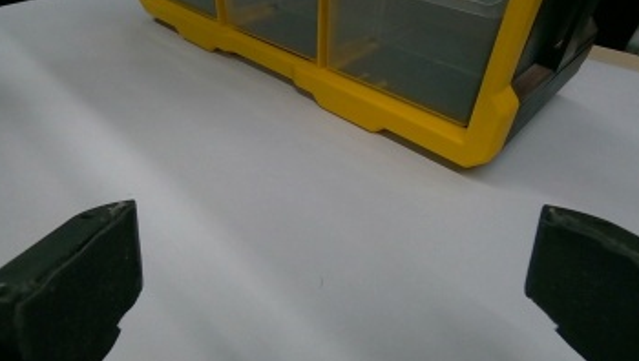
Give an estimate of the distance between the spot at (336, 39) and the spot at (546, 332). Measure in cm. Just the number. 20.7
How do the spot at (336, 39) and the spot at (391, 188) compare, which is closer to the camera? spot at (391, 188)
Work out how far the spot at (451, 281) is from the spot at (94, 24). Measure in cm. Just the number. 45.2
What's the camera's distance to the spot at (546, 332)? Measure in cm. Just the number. 17.2
